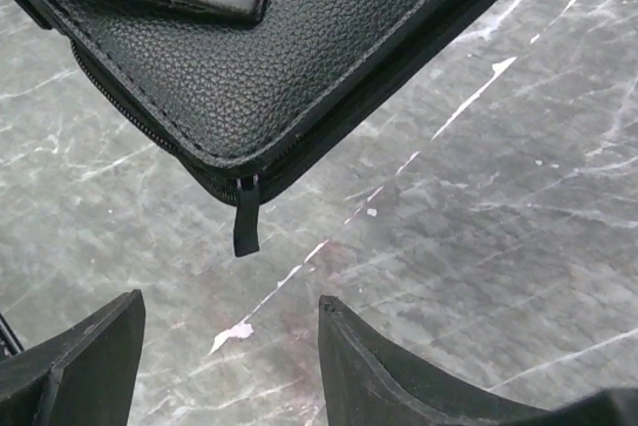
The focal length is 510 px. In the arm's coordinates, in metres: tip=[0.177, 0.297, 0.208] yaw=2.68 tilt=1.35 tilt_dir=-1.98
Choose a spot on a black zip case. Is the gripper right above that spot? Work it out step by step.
Black zip case: at (305, 46)
Spot straight below the gripper: (309, 413)
Gap right in the picture ≈ 0.030 m
Gap up in the picture ≈ 0.064 m
Picture right, in the arm's axes = (cos(yaw), sin(yaw)) = (cos(2.68), sin(2.68)) = (-0.895, 0.445)
Picture up, in the arm's axes = (-sin(yaw), cos(yaw)) = (-0.445, -0.895)
Move = gap right × picture right + gap up × picture up = 0.030 × (-0.895, 0.445) + 0.064 × (-0.445, -0.895) = (-0.055, -0.044) m
Goal = tip + move = (0.177, 0.297) + (-0.055, -0.044) = (0.122, 0.253) m
Length of the move = √((-0.055)² + (-0.044)²) = 0.070 m
Lined up (within 0.02 m)? 0.070 ≥ 0.02, so no
